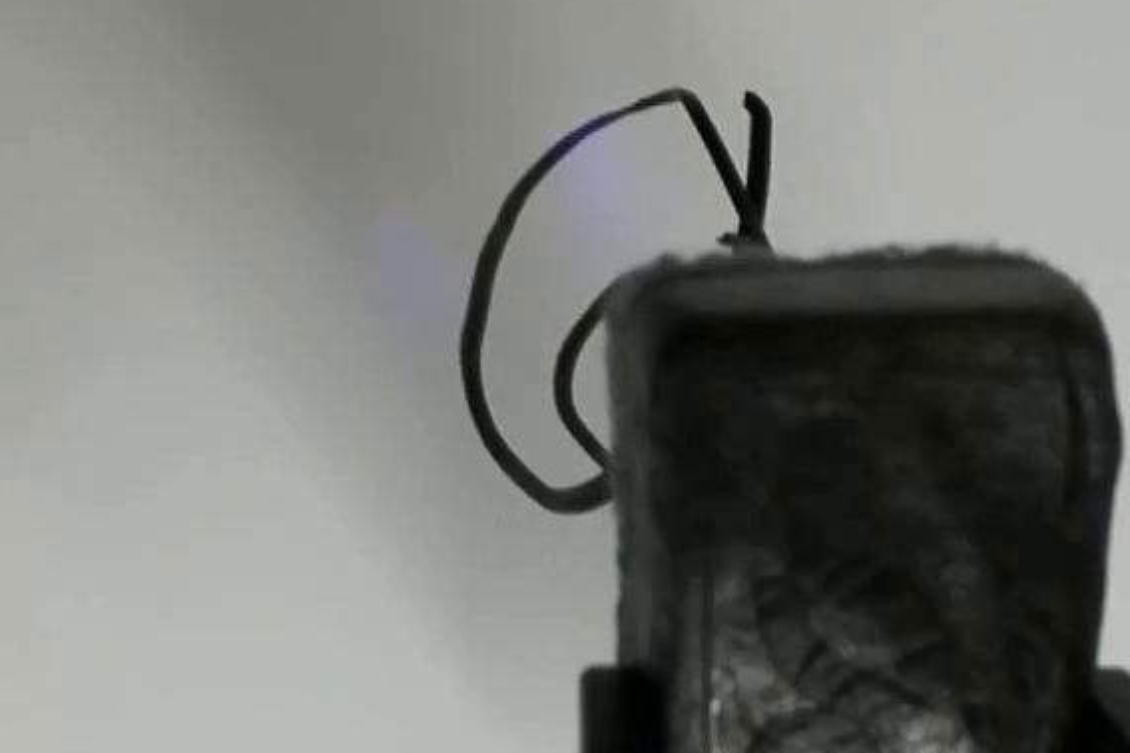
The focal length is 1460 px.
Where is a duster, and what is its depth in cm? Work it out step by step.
Pixel: (861, 640)
Opposite edges: (622, 666), (1093, 666)
Size in pixels = 1093 - 622 = 471 px
Real size ≈ 4.9 cm
Distance = focal length * real size / size in pixels = 1460 * 4.9 / 471 = 15.2 cm
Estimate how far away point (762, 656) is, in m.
0.147
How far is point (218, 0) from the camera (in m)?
0.309
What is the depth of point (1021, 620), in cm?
14.9
